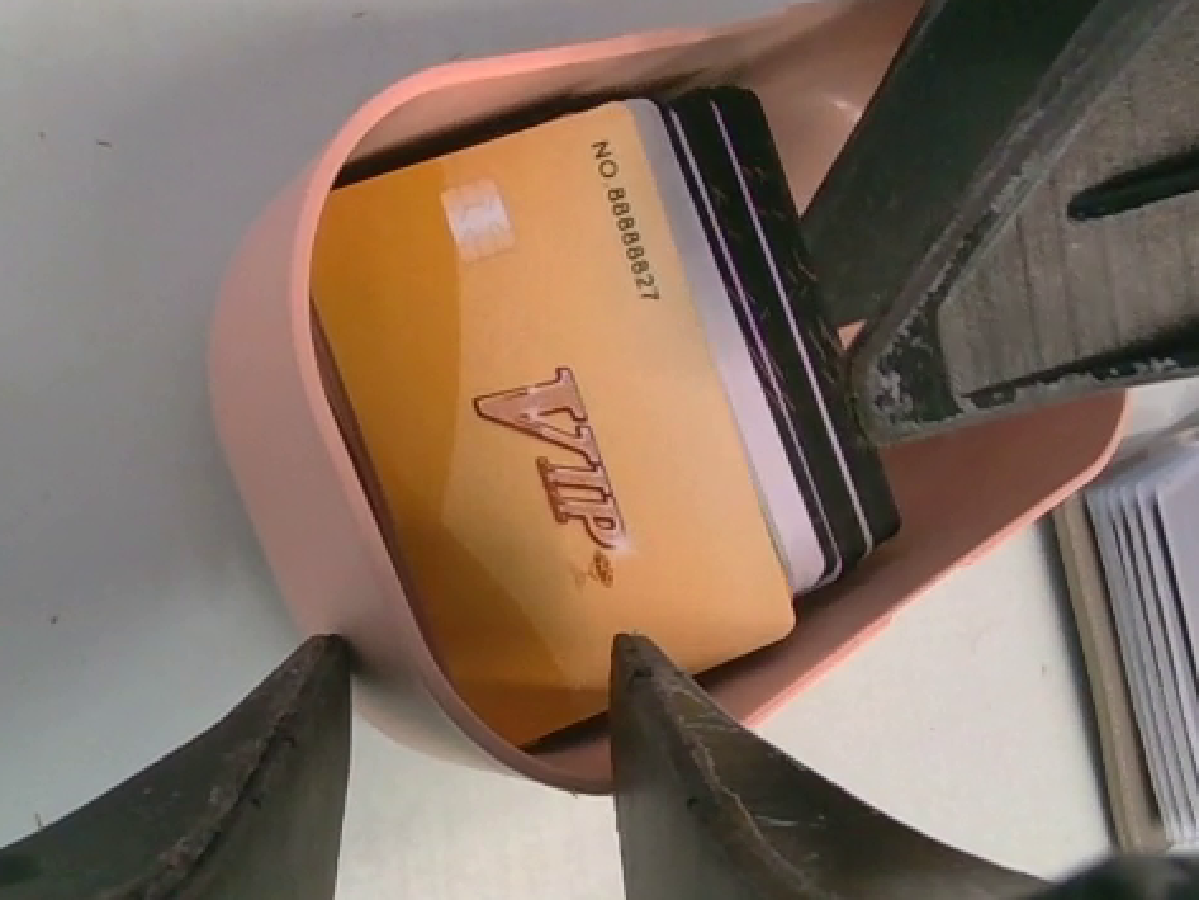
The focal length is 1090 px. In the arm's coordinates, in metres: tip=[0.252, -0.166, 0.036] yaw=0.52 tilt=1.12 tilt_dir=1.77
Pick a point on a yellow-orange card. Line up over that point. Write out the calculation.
Yellow-orange card: at (510, 323)
Going straight down, the gripper lands at: (444, 660)
Error right in the picture ≈ 0.006 m
Error up in the picture ≈ 0.048 m
Picture right, in the arm's axes = (cos(yaw), sin(yaw)) = (cos(0.52), sin(0.52)) = (0.868, 0.497)
Picture up, in the arm's axes = (-sin(yaw), cos(yaw)) = (-0.497, 0.868)
Move = error right × picture right + error up × picture up = 0.006 × (0.868, 0.497) + 0.048 × (-0.497, 0.868) = (-0.019, 0.045) m
New position = tip + move = (0.252, -0.166) + (-0.019, 0.045) = (0.233, -0.121) m
Length of the move = √((-0.019)² + 0.045²) = 0.049 m
Lined up before moving (within 0.02 m)? 0.049 ≥ 0.02, so no
